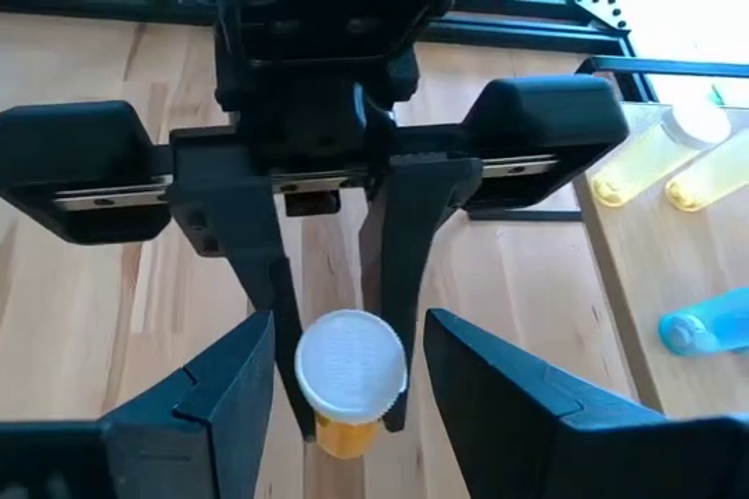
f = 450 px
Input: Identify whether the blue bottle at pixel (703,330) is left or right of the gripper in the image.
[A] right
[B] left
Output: [A]
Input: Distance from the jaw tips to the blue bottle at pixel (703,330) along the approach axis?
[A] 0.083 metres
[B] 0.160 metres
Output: [A]
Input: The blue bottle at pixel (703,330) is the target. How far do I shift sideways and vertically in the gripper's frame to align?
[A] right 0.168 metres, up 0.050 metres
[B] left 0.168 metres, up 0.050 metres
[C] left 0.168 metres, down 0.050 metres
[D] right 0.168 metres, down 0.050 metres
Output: [D]
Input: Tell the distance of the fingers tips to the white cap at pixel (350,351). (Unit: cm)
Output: 0.7 centimetres
